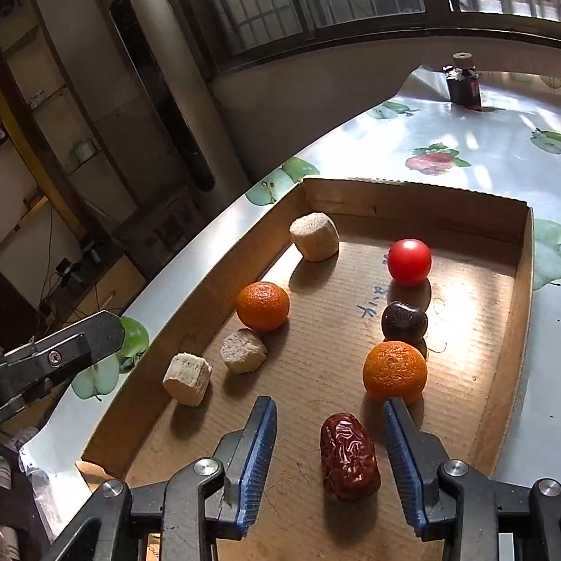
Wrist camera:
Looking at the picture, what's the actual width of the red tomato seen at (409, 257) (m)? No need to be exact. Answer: Approximately 0.03 metres.
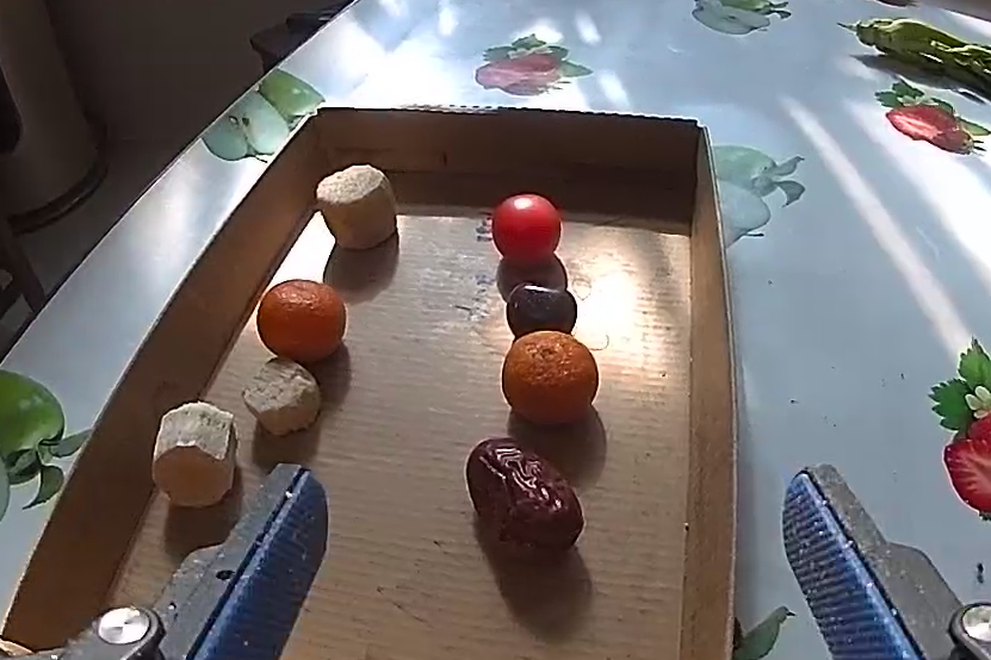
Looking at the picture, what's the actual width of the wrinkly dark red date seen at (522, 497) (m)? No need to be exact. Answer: Approximately 0.03 metres.
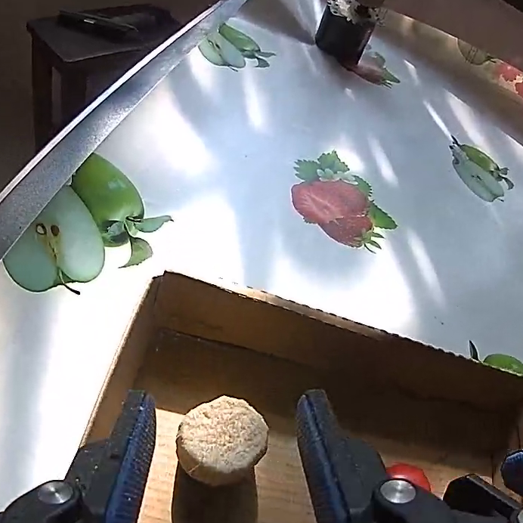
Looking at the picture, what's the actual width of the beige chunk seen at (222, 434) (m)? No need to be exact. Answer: Approximately 0.03 metres.
